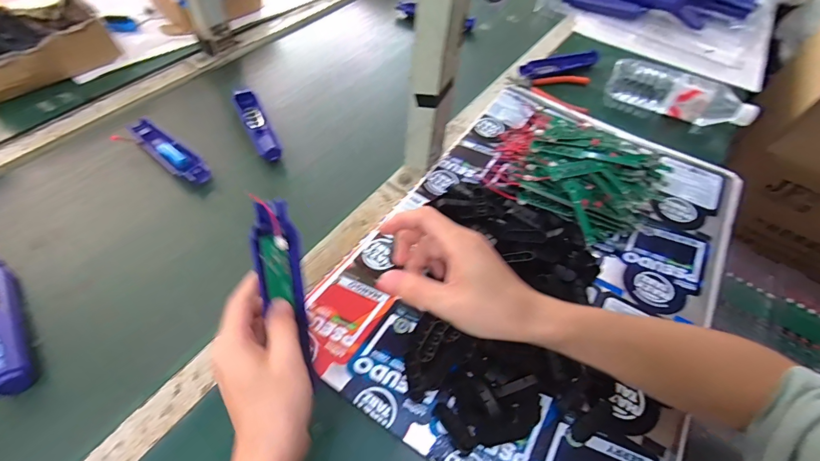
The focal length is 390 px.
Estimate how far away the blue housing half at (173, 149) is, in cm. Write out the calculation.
Edges: (131, 126), (207, 181)
Actual span: about 13.2 cm
Apparent span = sqrt((207 - 131)^2 + (181 - 126)^2) = 94 px
Distance from the camera = focal length * actual span / apparent span = 390 * 13.2 / 94 = 54.8 cm
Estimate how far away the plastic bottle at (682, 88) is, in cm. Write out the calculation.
Edges: (610, 75), (755, 118)
Actual span: about 25.5 cm
Apparent span = sqrt((755 - 610)^2 + (118 - 75)^2) = 151 px
Distance from the camera = focal length * actual span / apparent span = 390 * 25.5 / 151 = 65.9 cm
